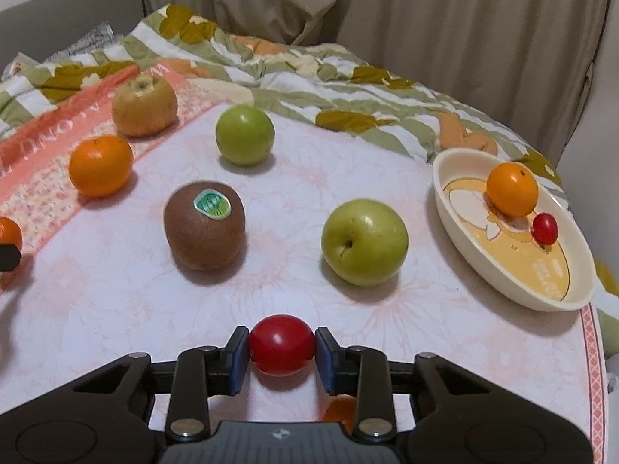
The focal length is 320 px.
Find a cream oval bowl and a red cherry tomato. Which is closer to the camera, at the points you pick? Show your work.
Cream oval bowl: pixel (486, 261), depth ≈ 18.8 cm
Red cherry tomato: pixel (282, 344), depth ≈ 13.2 cm
Comparison: 13.2 < 18.8
Closer to the camera: red cherry tomato
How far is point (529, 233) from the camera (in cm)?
25.8
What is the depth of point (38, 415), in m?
0.048
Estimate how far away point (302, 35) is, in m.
1.126
